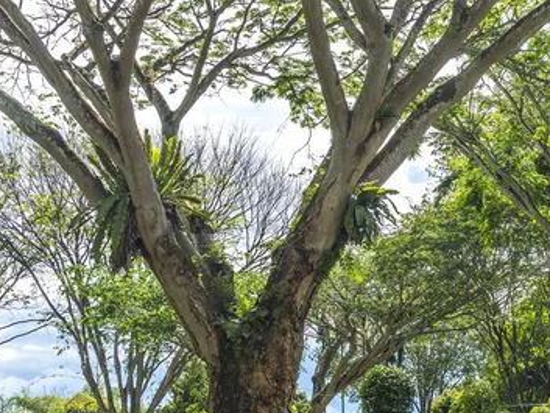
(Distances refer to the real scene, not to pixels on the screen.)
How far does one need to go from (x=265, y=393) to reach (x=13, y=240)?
50.6 feet

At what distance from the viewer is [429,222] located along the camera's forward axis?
85.1 feet

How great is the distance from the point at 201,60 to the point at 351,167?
3.44 m

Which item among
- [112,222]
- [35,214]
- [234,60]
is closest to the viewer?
[112,222]

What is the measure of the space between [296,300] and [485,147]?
9266 mm

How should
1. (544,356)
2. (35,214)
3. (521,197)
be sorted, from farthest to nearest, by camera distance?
(544,356)
(35,214)
(521,197)

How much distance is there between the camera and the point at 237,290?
15.8 metres

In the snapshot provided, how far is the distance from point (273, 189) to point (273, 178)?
1.11 feet

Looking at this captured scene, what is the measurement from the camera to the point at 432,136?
22850 mm

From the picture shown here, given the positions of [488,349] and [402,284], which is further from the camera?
[488,349]

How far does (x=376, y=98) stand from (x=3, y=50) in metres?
7.41

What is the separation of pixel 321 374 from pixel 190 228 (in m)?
12.4

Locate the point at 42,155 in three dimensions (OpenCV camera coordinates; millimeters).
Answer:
(-6424, -1417, 25969)

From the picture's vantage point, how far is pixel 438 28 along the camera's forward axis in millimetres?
18447

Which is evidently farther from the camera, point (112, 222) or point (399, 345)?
point (399, 345)

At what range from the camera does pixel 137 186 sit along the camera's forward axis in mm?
13439

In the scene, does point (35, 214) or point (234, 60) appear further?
point (35, 214)

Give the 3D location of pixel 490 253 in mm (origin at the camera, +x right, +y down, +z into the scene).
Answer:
(6106, 1324, 25526)

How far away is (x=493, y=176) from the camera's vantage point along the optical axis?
21849 mm

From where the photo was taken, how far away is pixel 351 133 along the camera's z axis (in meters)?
13.6

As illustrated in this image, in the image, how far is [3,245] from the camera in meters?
27.1

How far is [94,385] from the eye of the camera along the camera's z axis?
2686 centimetres

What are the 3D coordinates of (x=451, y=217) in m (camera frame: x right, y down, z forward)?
(5.04, 0.31, 25.86)
